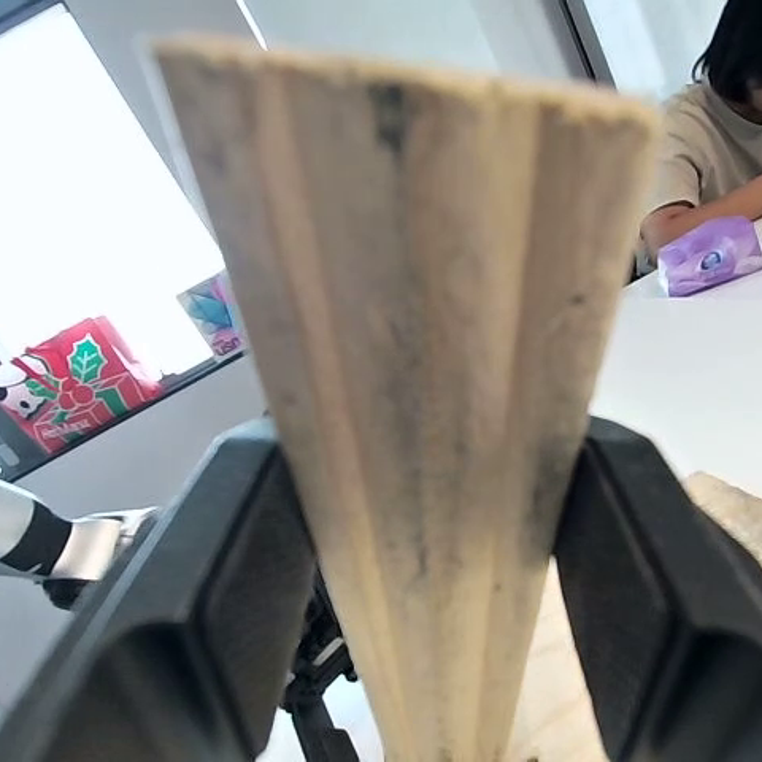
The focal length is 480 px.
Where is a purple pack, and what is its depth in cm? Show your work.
Location: (721, 253)
Edges: (698, 228), (717, 285)
Apparent span = sqrt((717 - 698)^2 + (285 - 228)^2) = 60 px
Physical span ≈ 8.3 cm
Depth = focal length * physical span / apparent span = 480 * 8.3 / 60 = 66.4 cm
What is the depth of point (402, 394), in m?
0.063
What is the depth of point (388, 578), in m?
0.080
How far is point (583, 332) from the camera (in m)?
0.062
